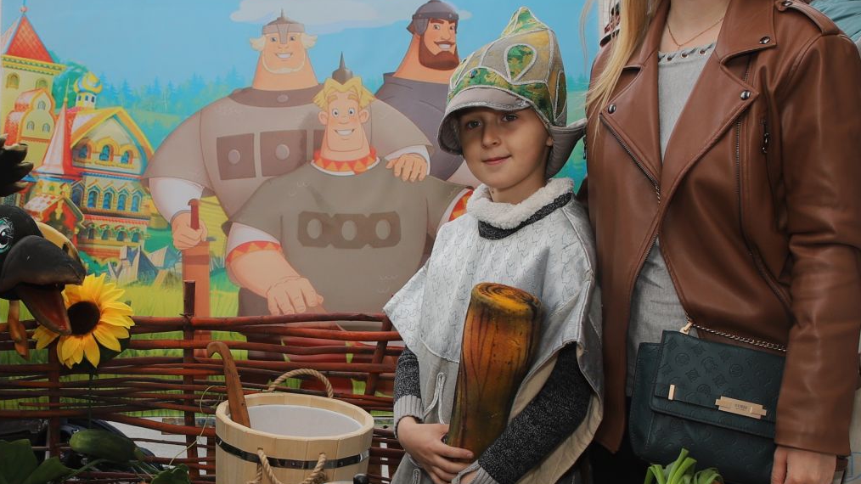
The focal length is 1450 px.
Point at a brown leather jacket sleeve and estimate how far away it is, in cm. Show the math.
Position in the image: (819, 242)
Edge pixels: (819, 451), (828, 29)
Size in pixels = sqrt((828 - 819)**2 + (451 - 29)**2) = 422 px
Physical size ~ 56.3 cm
Depth = focal length * physical size / size in pixels = 1450 * 56.3 / 422 = 193.4 cm
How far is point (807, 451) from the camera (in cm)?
194.0
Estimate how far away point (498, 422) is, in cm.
208.1
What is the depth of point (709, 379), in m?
1.983
